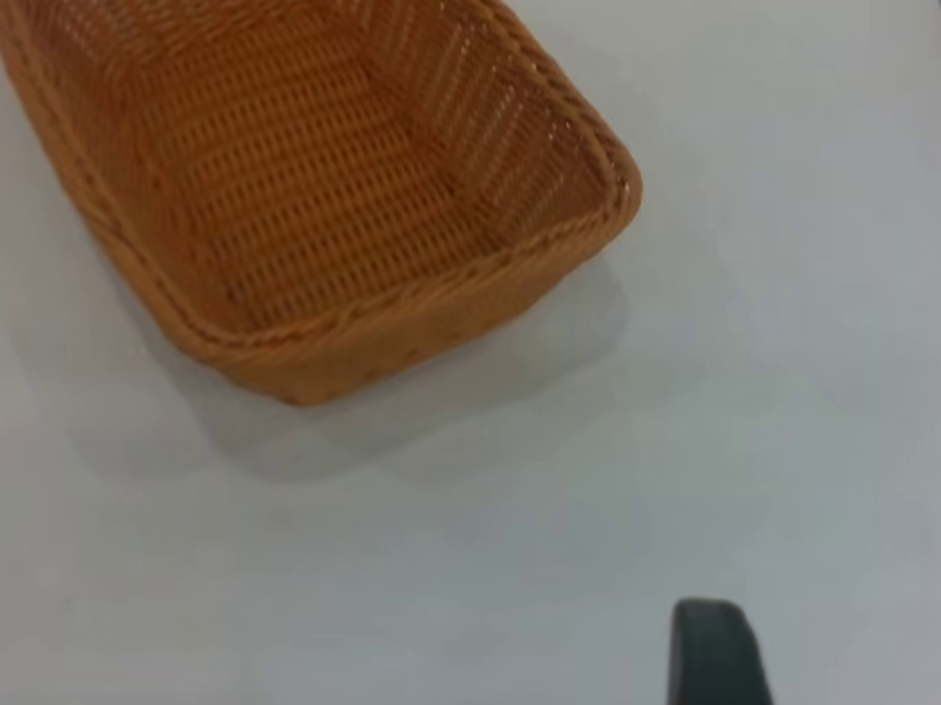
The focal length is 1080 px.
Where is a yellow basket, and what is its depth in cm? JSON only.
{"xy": [537, 247], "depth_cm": 41.5}
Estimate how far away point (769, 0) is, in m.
0.632
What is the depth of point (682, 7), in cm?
62.3
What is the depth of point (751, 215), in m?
0.549
